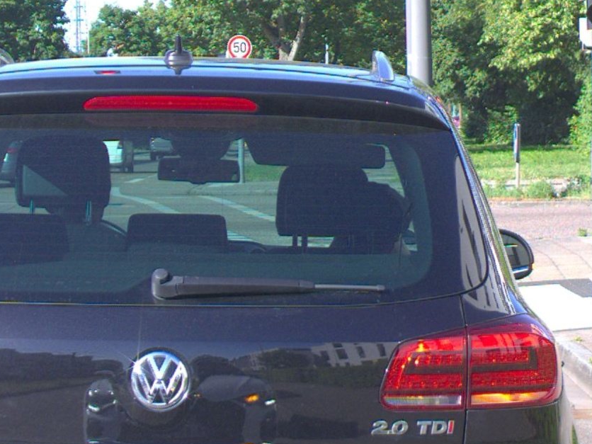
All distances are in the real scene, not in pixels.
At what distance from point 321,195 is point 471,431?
556 mm

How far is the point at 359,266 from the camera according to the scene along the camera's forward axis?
481cm

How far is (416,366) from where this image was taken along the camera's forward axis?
472 centimetres

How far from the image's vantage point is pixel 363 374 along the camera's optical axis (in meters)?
4.67

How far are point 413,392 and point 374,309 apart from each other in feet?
0.59

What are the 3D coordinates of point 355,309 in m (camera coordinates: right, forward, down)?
(0.12, 4.74, 0.17)

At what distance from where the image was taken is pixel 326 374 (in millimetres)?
4657

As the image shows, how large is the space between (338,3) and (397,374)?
6471 cm

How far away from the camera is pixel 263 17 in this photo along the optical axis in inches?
2712

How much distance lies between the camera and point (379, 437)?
4729 mm

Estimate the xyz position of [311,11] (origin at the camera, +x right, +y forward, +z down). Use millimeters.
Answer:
(490, 78518, -6784)

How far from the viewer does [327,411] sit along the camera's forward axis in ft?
15.3

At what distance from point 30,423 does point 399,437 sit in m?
0.71

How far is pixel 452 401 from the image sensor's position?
15.6 feet

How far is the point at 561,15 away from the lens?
49.1 meters

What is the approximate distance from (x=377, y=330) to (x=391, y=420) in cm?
18

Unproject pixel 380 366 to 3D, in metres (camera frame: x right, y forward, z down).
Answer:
(0.16, 4.71, 0.28)
